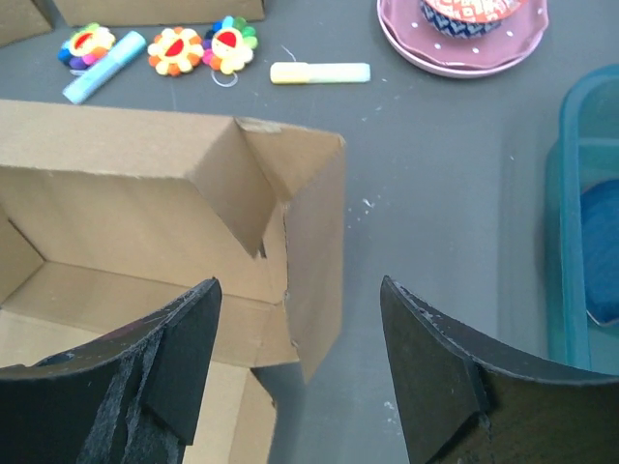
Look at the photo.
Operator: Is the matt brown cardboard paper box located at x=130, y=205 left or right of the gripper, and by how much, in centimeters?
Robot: Roughly 13.6 centimeters left.
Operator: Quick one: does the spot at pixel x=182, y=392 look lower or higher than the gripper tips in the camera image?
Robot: In the camera image, the spot at pixel x=182, y=392 appears lower than the gripper tips.
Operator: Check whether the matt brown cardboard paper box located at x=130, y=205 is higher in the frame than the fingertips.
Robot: Yes.
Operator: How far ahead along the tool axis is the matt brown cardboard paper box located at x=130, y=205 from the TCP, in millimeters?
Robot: 127 millimeters in the pointing direction.
